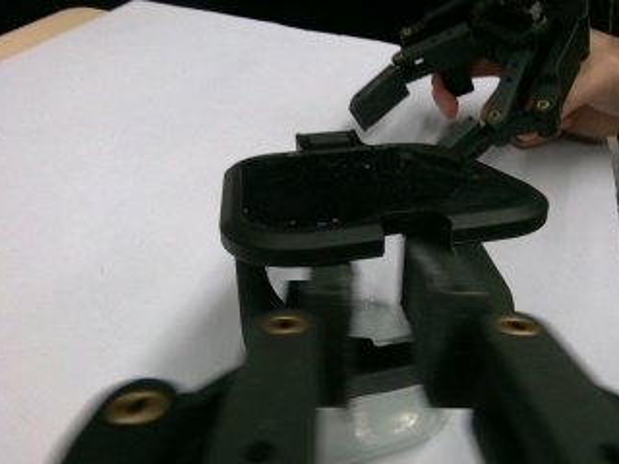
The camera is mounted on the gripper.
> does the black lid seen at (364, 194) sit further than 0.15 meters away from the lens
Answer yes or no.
No.
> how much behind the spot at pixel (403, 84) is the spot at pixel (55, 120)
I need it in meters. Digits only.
0.06
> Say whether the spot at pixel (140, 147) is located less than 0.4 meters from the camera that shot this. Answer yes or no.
Yes.
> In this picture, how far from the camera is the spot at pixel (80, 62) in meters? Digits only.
0.39
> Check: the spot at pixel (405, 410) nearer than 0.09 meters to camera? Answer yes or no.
No.
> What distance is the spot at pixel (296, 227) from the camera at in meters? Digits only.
0.09
